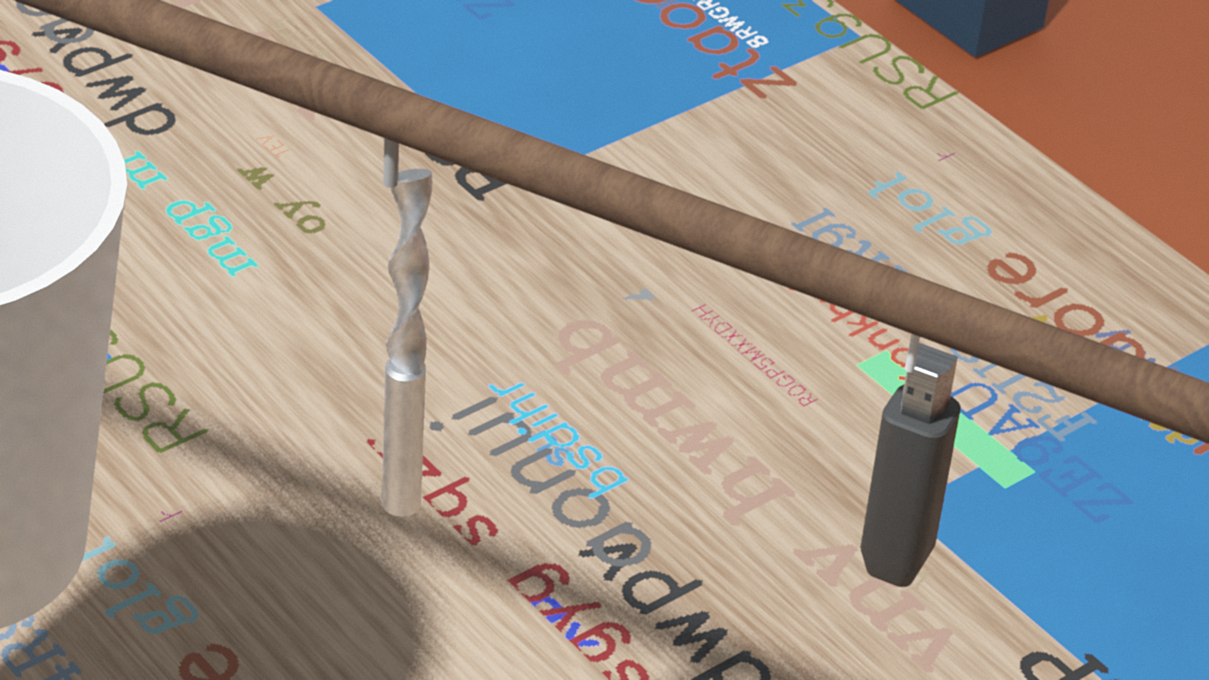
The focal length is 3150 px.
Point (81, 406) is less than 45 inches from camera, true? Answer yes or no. Yes
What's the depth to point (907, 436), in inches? 23.0
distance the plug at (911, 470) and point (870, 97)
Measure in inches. 15.5
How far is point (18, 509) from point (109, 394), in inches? 7.8
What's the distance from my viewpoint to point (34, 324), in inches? 24.1
